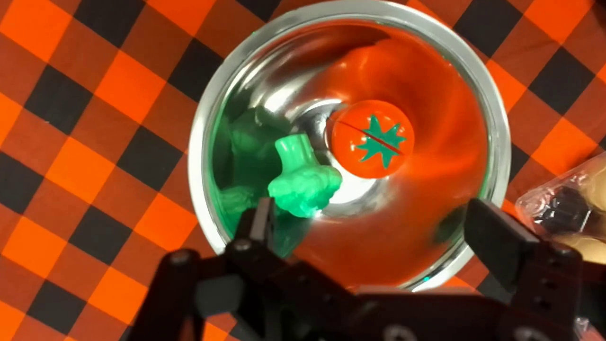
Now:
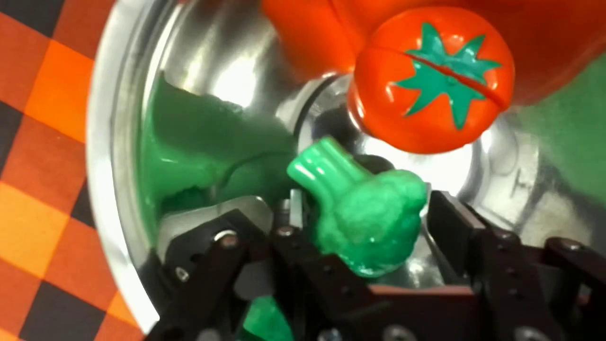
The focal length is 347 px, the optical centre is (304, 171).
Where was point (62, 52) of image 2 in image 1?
[126, 58]
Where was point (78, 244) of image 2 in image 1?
[119, 184]
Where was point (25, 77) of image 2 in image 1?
[98, 70]
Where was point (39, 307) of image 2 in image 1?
[85, 223]
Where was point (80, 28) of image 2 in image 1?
[140, 44]
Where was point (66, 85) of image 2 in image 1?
[126, 80]
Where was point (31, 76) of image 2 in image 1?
[102, 70]
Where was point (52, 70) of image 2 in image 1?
[117, 68]
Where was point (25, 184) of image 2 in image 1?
[87, 140]
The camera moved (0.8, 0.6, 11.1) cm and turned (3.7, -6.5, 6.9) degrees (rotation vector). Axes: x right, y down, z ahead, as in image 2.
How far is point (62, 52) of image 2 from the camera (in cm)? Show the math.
Same point in image 1: (126, 58)
Lens distortion: small
Corrected for the turn = (126, 58) rotated by (-3.7, 6.5, -6.9) degrees = (166, 106)
Parallax in x = 166 - 62 = 104 px
Pixels from centre = 166 - 304 = -138 px
Depth = (focal length × move right - pixels from centre × move ahead) / parallax = (347 × 0.8 - (-138) × 11.1) / 104 = (277.6 - (-1531.8)) / 104 = 1809.4 / 104 = 17.4 cm
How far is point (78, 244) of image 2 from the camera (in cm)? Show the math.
Same point in image 1: (119, 184)
Lens distortion: small
Corrected for the turn = (119, 184) rotated by (-3.7, 6.5, -6.9) degrees = (170, 224)
Parallax in x = 170 - 78 = 92 px
Pixels from centre = 170 - 304 = -134 px
Depth = (focal length × move right - pixels from centre × move ahead) / parallax = (347 × 0.8 - (-134) × 11.1) / 92 = (277.6 - (-1487.4)) / 92 = 1765 / 92 = 19.2 cm
